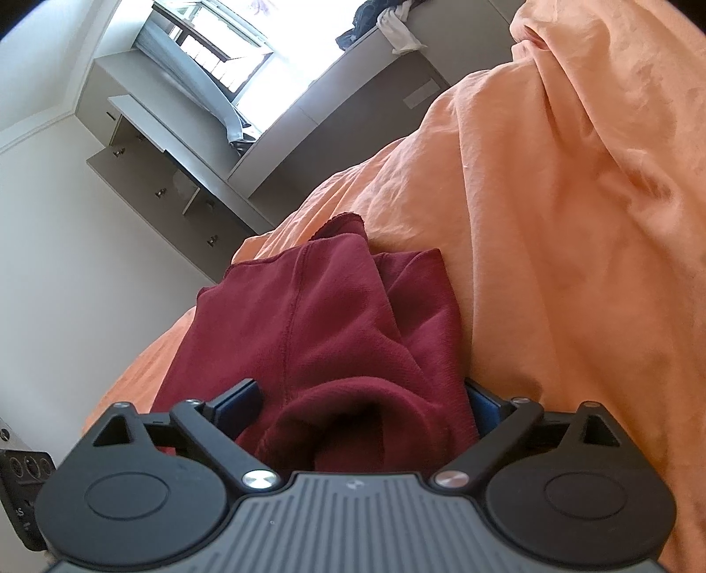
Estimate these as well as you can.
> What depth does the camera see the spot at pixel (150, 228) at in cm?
about 186.0 cm
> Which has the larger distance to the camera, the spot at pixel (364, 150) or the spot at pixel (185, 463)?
the spot at pixel (364, 150)
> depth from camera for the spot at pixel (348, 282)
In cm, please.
about 15.2 cm
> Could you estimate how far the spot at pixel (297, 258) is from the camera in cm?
about 21.0 cm
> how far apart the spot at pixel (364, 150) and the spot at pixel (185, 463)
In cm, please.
about 227.2 cm
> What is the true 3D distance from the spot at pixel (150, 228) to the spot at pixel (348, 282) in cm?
about 227.8 cm
